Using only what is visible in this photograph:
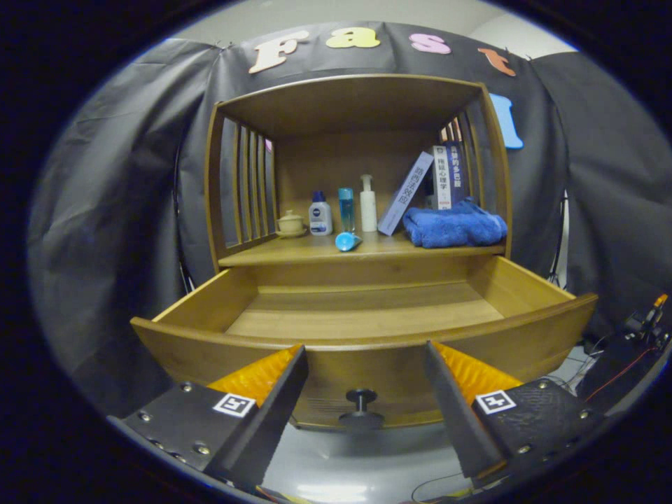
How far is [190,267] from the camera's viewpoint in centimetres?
71.5

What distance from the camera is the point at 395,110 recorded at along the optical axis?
46.5cm

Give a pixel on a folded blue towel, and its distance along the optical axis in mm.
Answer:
(453, 225), 338 mm

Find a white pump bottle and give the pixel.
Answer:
[368,205]

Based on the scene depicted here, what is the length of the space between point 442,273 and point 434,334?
37.6cm

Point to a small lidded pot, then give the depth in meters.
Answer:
(291, 224), 0.631 meters

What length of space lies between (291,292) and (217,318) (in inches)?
8.53

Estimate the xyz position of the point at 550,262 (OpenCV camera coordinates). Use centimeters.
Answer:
(94.6, 3.9, 68.4)

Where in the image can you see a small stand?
(647, 322)

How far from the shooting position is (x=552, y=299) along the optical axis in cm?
19.2

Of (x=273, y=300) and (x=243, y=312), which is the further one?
(x=273, y=300)

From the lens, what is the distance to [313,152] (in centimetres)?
67.3

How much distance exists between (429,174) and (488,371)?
576mm

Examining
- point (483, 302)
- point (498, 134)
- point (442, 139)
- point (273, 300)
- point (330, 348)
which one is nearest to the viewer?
point (330, 348)

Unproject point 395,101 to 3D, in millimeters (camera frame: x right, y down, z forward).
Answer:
(120, -405, 406)

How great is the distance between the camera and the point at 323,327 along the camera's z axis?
0.37m

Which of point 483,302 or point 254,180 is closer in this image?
point 483,302

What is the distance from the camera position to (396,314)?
39.7 cm

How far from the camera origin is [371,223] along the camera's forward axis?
25.44 inches

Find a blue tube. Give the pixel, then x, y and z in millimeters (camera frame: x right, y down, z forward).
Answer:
(347, 241), at (19, -21, 382)

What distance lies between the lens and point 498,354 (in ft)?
0.48

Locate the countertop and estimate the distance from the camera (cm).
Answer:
(307, 253), 41.3 cm

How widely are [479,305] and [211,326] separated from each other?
0.49 meters
